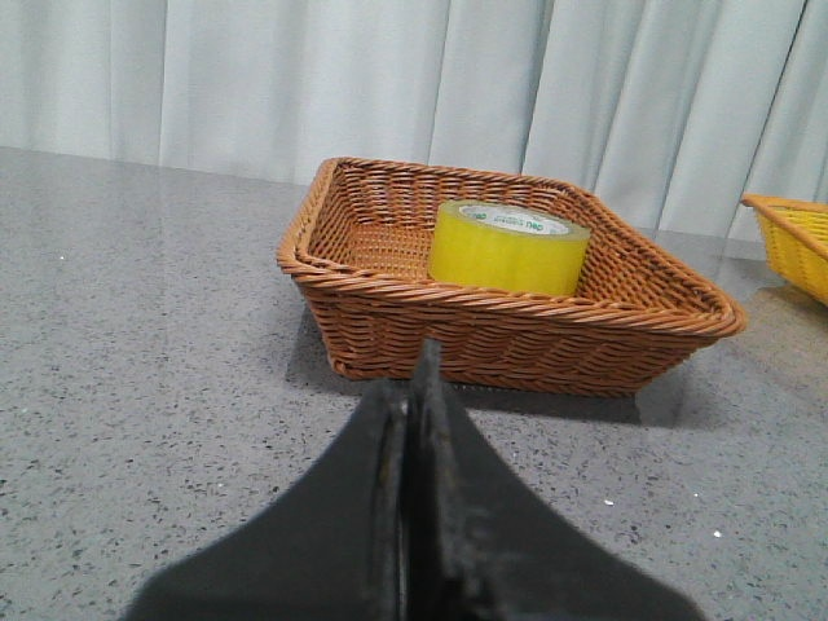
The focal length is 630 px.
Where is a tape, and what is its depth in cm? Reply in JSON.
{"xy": [487, 245], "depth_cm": 41.7}
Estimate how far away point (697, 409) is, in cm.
36.1
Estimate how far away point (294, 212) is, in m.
0.65
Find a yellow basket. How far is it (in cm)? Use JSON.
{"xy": [795, 225], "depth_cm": 57.5}
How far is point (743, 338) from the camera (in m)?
0.48
